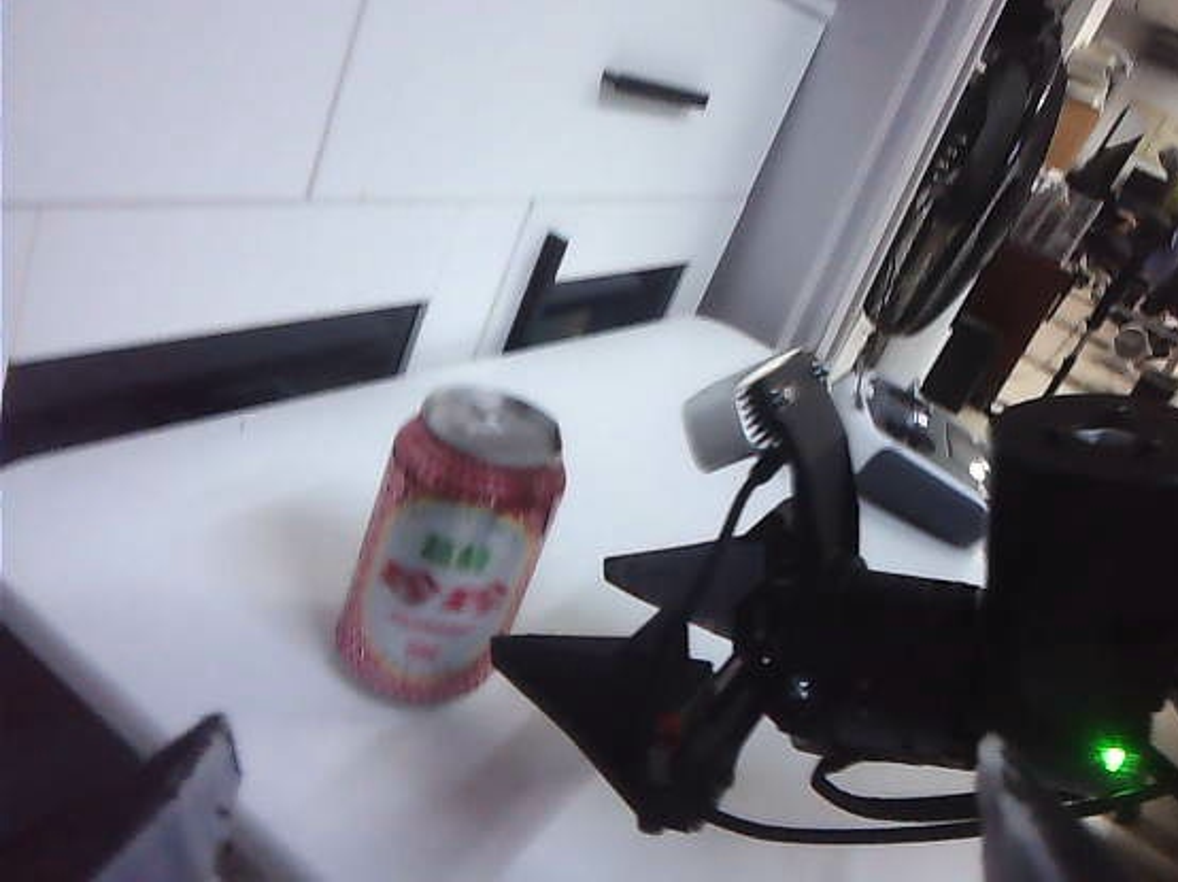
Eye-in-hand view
Q1. Do you think the table at (190, 562) or the can at (451, 545) is closer to the camera?
A1. can

Q2. Straight-line distance, the table at (190, 562) to the can at (451, 545)? Report lengths in inches. No need to be exact.
A2. 5

Q3. Length of the can at (451, 545) (longest side)? Report lengths in inches. No need to be exact.
A3. 5

